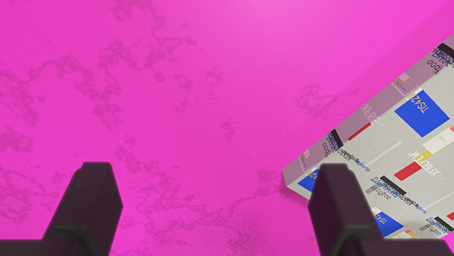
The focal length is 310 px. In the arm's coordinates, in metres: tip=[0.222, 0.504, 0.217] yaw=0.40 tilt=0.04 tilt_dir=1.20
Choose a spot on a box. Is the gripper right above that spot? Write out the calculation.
Box: pixel (397, 151)
Spot straight below the gripper: (213, 36)
Gap right in the image ~ 0.145 m
Gap up in the image ~ -0.083 m
Image right, in the arm's axes = (cos(yaw), sin(yaw)) = (cos(0.40), sin(0.40)) = (0.921, 0.389)
Image up, in the arm's axes = (-sin(yaw), cos(yaw)) = (-0.389, 0.921)
Move = gap right * image right + gap up * image up = 0.145 * (0.921, 0.389) + (-0.083) * (-0.389, 0.921) = (0.166, -0.020) m
Goal = tip + move = (0.222, 0.504) + (0.166, -0.020) = (0.388, 0.484) m
Distance to move = sqrt(0.166**2 + (-0.020)**2) = 0.167 m
Lined up (within 0.02 m)? 0.167 >= 0.02, so no
